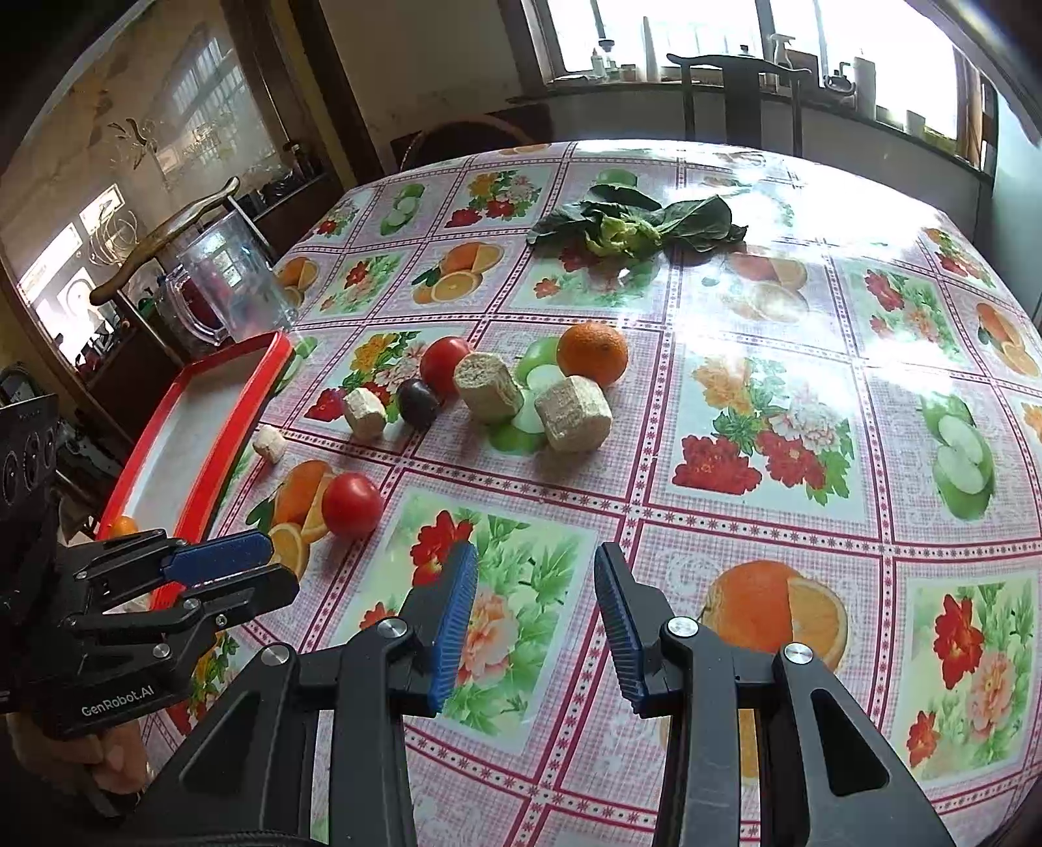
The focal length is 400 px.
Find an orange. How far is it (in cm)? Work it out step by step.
Location: (591, 348)
Edge pixels: (558, 341), (627, 363)
Span in pixels = sqrt((627 - 558)**2 + (363 - 341)**2) = 72 px
Real span ~ 3.6 cm
Depth = focal length * real span / span in pixels = 400 * 3.6 / 72 = 20.0 cm
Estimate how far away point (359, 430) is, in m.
0.215
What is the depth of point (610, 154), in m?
0.340
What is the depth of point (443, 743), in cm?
12.3
